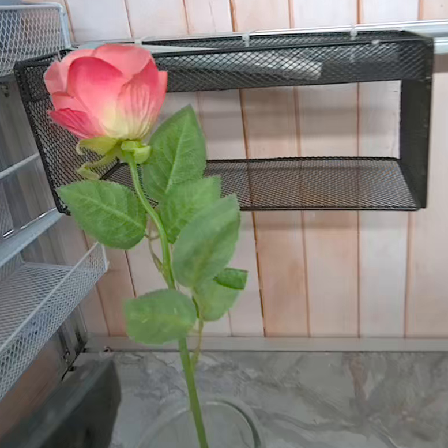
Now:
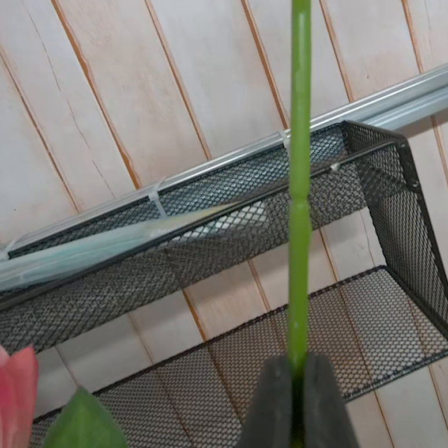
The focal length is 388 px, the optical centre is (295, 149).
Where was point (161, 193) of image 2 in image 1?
[251, 37]
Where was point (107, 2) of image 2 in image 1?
out of view
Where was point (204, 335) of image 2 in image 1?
[247, 155]
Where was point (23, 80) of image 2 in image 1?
out of view
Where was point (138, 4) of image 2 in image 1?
out of view
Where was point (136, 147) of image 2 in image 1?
[242, 0]
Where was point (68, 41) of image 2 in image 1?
out of view
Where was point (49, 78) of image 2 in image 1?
out of view
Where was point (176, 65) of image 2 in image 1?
out of view
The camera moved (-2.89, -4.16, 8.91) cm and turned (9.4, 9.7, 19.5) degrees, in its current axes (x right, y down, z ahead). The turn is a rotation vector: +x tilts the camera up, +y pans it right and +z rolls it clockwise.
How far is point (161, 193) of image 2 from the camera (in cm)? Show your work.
Same point in image 1: (251, 37)
Lens distortion: small, but non-square pixels can throw off triangulation
Estimated depth: about 29.9 cm
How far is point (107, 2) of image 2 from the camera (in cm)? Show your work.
Same point in image 1: out of view, so can't triangulate
Estimated depth: about 30.7 cm
